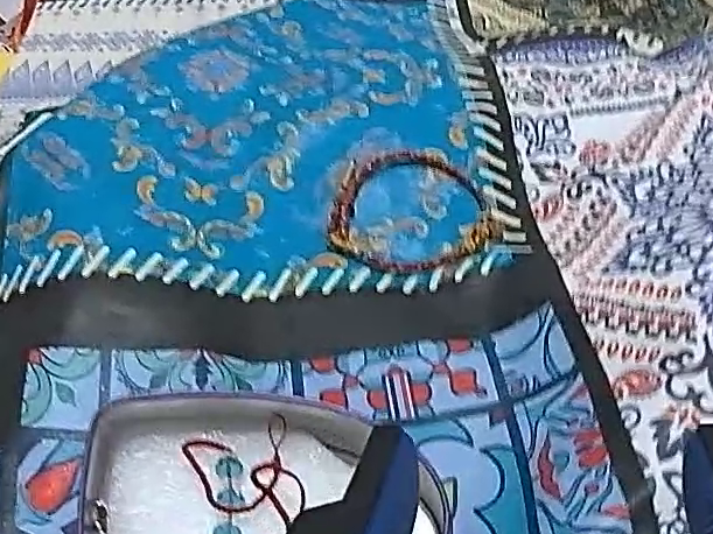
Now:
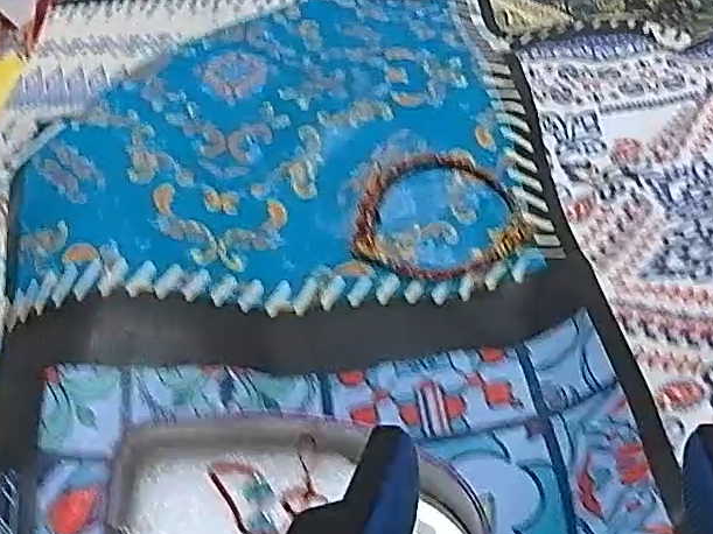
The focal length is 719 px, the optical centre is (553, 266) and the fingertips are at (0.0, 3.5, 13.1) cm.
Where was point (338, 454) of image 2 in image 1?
[307, 433]
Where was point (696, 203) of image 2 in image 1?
[659, 203]
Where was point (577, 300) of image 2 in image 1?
[542, 293]
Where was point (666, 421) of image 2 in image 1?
[624, 408]
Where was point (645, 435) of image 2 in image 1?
[604, 421]
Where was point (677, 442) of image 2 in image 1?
[636, 429]
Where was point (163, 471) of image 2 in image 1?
[139, 446]
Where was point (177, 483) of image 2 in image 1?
[152, 458]
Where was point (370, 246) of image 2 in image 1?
[343, 238]
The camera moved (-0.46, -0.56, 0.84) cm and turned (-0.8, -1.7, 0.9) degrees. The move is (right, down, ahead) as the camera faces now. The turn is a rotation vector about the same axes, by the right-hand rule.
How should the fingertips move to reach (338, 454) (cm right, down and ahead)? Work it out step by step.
Same point in image 1: (307, 433)
Lens distortion: large, but it mostly cancels out here
With the camera's turn undone = (307, 433) rotated by (0.8, 1.7, -0.9) degrees = (334, 425)
Shift in y = 425 - 454 = -29 px
Pixels from centre = 425 - 266 = 159 px
Depth = (focal length * move down - pixels from centre * move ahead) / shift = (719 * (-0.56) - 159 * 0.84) / (-29) = (-402.64 - 133.56) / (-29) = -536.2 / (-29) = 18.5 cm
Right of the camera ≈ -5.8 cm
Down from the camera ≈ 5.1 cm
Offset = (right, down, depth) - fingertips = (-5.8, 5.1, 18.5) - (0.0, 3.5, 13.1) = (-5.8, 1.6, 5.4) cm
Is that point where the fingertips would close? no
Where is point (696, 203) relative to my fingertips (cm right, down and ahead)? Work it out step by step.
Same point in image 1: (659, 203)
Lens distortion: small
With the camera's turn undone = (659, 203) rotated by (0.8, 1.7, -0.9) degrees = (680, 191)
Shift in x = 680 - 696 = -16 px
Pixels from centre = 680 - 553 = 127 px
Depth = (focal length * move right - pixels from centre * move ahead) / shift = (719 * (-0.46) - 127 * 0.84) / (-16) = (-330.74 - 106.68) / (-16) = -437.42 / (-16) = 27.3 cm
Right of the camera = (x - centre x) * depth / focal length = (696 - 553) * 27.3 / 719 = 5.4 cm
Down from the camera = (y - centre y) * depth / focal length = (203 - 266) * 27.3 / 719 = -2.4 cm
Offset = (right, down, depth) - fingertips = (5.4, -2.4, 27.3) - (0.0, 3.5, 13.1) = (5.4, -5.9, 14.2) cm
Is that point where the fingertips would close? no
